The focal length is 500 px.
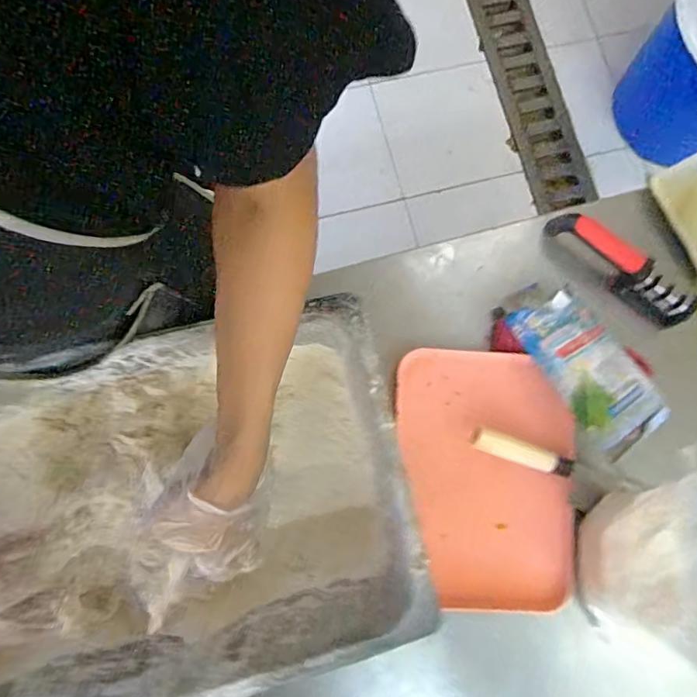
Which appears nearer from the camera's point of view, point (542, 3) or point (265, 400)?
point (265, 400)

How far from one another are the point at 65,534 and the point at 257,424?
0.272 m

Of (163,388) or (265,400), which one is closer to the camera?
(265,400)

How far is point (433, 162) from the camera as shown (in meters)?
1.401

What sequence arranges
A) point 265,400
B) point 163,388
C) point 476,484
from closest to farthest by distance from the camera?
1. point 265,400
2. point 163,388
3. point 476,484

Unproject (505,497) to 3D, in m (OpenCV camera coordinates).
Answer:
(0.190, 0.180, 0.595)

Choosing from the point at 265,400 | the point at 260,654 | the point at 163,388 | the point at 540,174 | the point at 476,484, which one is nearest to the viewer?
the point at 265,400

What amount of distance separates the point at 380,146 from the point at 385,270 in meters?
0.895

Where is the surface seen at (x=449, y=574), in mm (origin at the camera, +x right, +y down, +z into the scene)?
(114, 253, 558)

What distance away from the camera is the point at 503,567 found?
1.827ft

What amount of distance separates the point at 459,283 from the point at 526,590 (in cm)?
36.5

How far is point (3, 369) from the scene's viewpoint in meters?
0.405

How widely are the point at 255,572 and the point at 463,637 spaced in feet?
0.847

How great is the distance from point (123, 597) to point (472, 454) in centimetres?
41.5

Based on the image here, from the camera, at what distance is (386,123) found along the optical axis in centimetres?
140.9

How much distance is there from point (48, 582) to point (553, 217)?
68.7cm

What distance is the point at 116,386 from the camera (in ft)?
1.770

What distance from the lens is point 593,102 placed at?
4.497ft

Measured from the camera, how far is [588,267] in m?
0.638

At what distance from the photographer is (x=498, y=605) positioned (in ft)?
1.777

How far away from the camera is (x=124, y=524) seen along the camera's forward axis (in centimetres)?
50.7

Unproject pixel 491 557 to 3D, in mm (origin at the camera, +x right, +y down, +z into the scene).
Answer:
(163, 238, 564)

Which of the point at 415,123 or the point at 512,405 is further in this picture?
the point at 415,123
